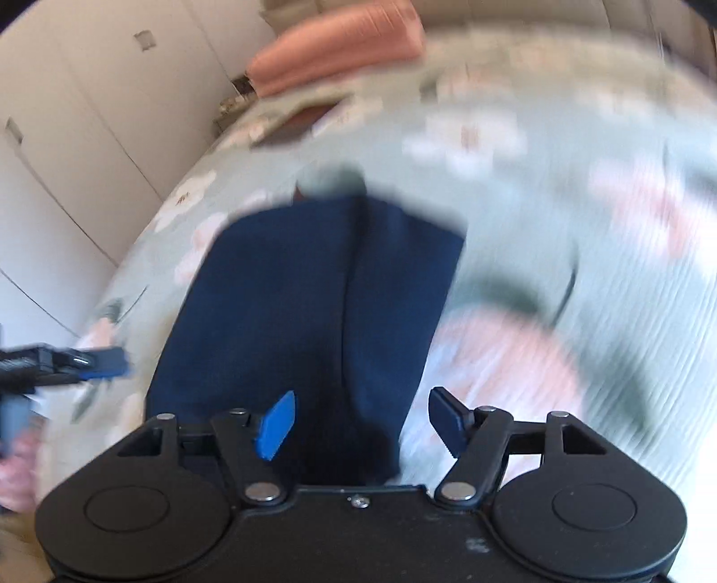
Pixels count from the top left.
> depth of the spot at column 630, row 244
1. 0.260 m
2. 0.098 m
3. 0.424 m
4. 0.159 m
1. 0.260 m
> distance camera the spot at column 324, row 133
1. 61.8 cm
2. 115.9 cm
1. 61.8 cm
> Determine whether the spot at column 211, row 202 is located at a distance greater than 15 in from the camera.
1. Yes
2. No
1. Yes
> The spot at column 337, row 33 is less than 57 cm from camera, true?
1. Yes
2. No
2. No
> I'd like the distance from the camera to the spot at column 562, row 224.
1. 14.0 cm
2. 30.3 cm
2. 30.3 cm
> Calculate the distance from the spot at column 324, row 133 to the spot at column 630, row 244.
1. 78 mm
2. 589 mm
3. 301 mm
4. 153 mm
2. 589 mm
